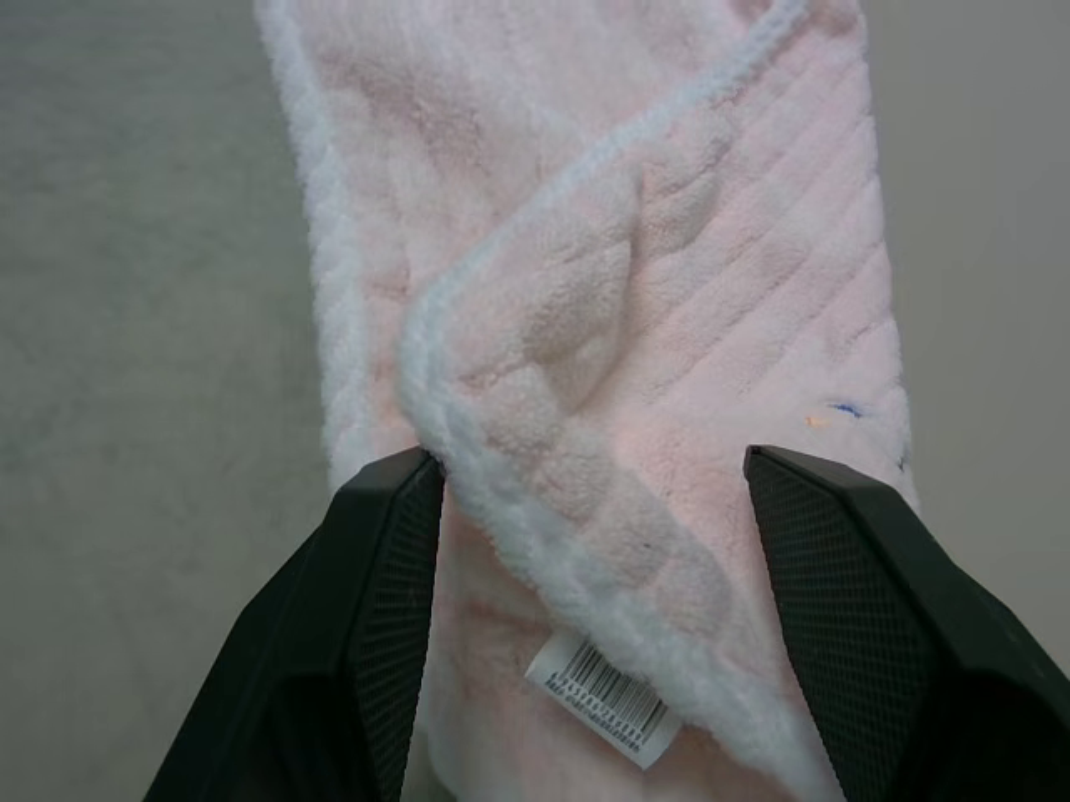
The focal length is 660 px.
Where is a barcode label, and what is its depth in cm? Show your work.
Location: (601, 692)
Opposite edges: (542, 646), (668, 746)
Size in the image = √((668 − 542)² + (746 − 646)²) = 161 px
Actual size ≈ 2.2 cm
Depth = focal length × actual size / size in the image = 660 × 2.2 / 161 = 9.0 cm
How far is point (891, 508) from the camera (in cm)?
7.4
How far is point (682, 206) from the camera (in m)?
0.14
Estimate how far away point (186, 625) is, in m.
0.11
